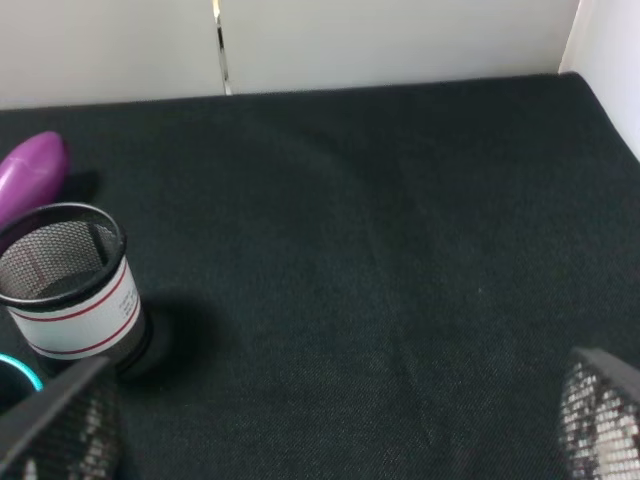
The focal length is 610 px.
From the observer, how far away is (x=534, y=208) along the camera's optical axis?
552 mm

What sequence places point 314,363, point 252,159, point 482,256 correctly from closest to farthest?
1. point 314,363
2. point 482,256
3. point 252,159

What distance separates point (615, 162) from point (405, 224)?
22.7 cm

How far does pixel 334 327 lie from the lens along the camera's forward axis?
462 mm

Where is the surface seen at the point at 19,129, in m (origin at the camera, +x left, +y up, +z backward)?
(0.311, 0.115, -0.631)

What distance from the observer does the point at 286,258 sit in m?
0.509

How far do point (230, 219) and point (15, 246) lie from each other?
18.0 centimetres

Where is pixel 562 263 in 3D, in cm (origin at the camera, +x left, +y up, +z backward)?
(-19.8, -1.8, -50.6)

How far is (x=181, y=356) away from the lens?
0.443 metres

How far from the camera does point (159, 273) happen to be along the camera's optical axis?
0.498 m

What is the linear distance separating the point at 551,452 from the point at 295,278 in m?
0.223

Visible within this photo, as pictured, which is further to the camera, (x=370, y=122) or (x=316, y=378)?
(x=370, y=122)

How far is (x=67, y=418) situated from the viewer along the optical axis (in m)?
0.091

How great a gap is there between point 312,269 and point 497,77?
0.382 m

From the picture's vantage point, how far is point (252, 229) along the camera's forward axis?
53.3 centimetres

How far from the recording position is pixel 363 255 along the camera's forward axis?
512 millimetres

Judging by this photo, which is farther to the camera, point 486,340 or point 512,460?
point 486,340

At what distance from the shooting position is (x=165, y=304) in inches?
18.74

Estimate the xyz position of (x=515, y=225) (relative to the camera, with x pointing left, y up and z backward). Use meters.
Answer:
(-0.170, 0.014, -0.537)

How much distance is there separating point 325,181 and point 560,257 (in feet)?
0.714

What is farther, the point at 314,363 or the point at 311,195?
the point at 311,195

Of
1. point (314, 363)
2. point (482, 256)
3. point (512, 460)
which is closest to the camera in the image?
point (512, 460)

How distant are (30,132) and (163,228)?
21.0 centimetres
